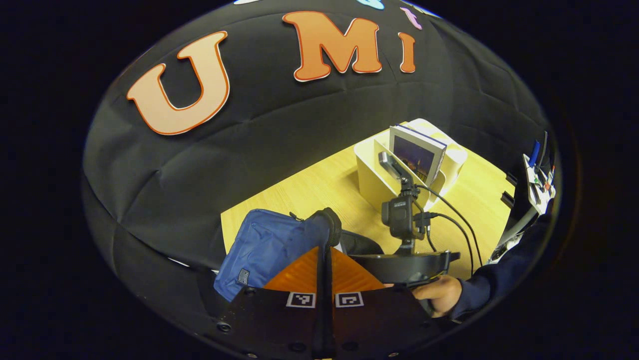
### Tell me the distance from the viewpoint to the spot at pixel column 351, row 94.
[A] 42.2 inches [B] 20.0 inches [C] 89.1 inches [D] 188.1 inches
[B]

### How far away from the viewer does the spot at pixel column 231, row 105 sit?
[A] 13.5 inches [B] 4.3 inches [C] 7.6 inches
[A]

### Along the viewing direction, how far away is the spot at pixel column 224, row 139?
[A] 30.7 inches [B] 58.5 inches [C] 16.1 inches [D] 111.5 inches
[C]

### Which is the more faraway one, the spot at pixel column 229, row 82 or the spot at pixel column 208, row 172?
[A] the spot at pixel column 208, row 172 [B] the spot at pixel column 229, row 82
[A]

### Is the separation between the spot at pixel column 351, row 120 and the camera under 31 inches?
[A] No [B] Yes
[B]

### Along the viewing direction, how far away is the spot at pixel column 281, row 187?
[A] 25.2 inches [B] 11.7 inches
[A]

